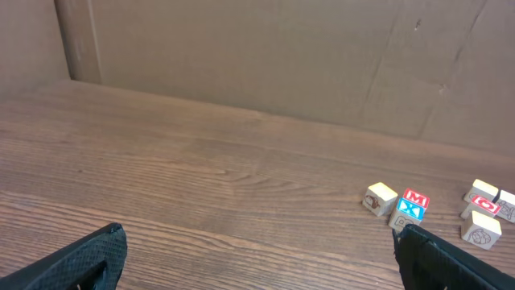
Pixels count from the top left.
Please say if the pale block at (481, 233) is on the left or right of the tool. Easy: right.
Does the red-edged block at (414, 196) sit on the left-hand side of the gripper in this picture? No
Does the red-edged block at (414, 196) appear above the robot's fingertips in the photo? Yes.
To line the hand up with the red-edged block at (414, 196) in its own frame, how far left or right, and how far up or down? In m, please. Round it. Move 0.21 meters to the right and 0.15 meters down.
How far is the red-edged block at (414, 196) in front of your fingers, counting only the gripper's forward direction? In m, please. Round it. The red-edged block at (414, 196): 0.22 meters.
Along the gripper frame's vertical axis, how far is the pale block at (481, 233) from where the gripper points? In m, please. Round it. For the arm to point straight at the pale block at (481, 233), its up/down shift in the tool frame is 0.17 meters down.
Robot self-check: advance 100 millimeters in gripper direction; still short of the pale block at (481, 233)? Yes
